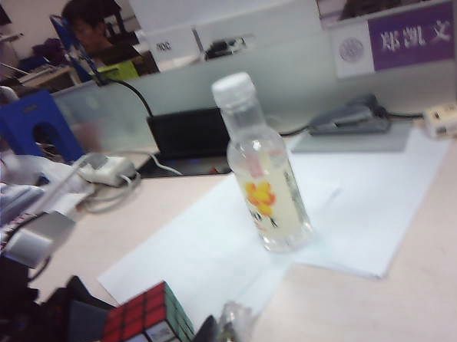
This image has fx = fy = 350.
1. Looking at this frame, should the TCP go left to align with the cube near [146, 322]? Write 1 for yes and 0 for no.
1
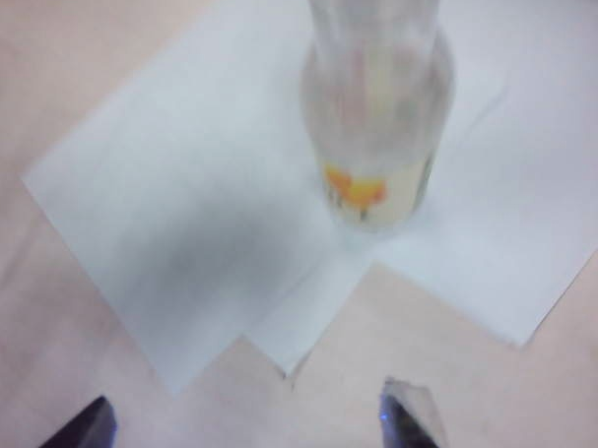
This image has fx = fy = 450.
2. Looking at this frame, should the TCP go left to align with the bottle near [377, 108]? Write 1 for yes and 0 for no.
0
